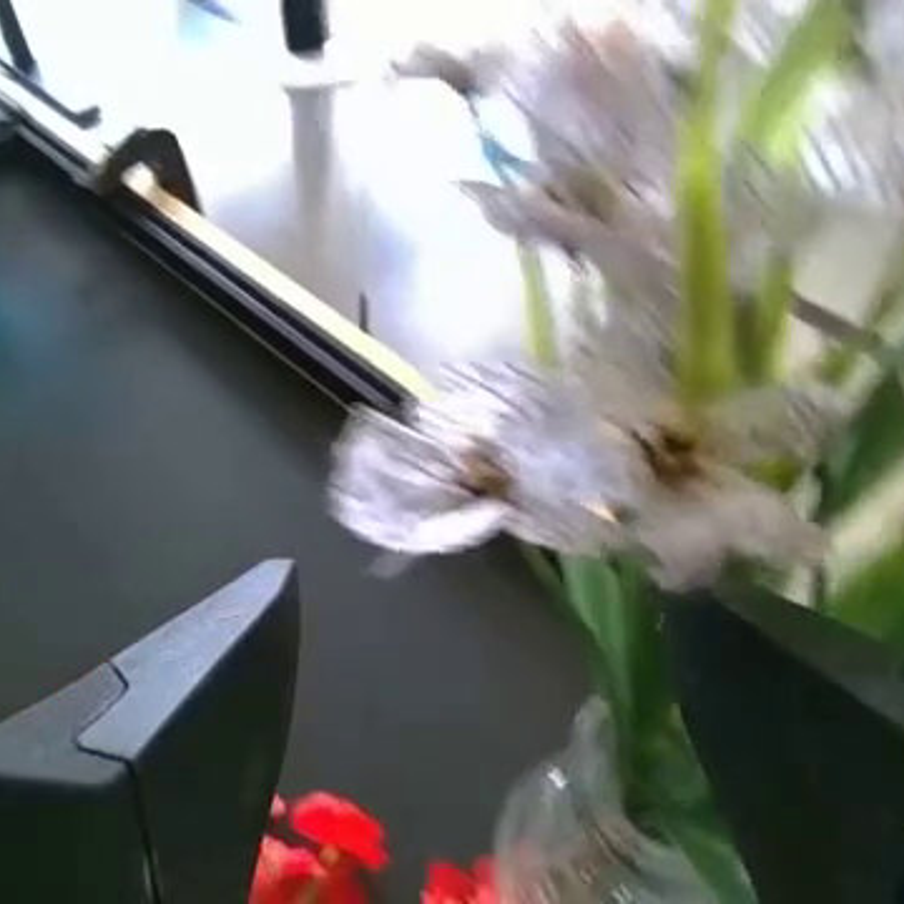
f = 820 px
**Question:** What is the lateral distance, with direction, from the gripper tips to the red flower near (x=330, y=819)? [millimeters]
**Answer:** Left: 42 millimeters

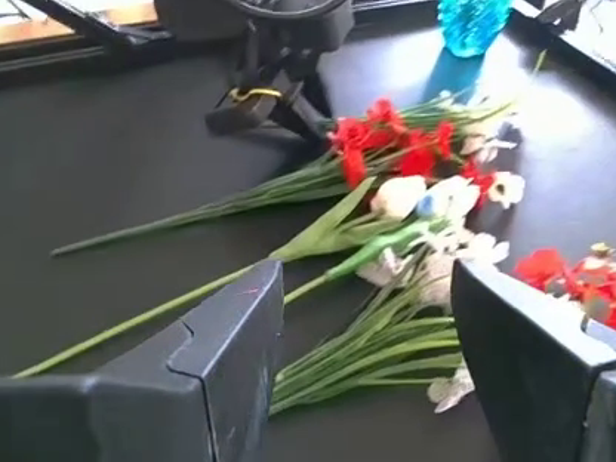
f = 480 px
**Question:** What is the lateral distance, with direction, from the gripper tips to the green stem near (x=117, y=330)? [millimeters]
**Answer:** Left: 151 millimeters

